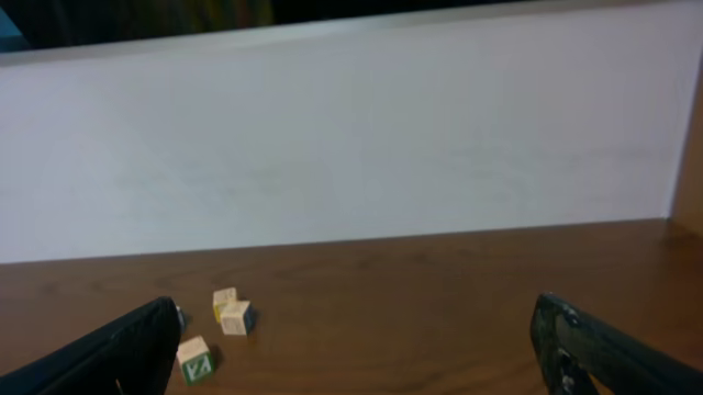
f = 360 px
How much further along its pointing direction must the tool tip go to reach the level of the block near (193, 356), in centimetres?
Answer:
~20.0 cm
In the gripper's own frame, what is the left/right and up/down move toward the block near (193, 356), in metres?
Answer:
left: 0.166 m, down: 0.242 m
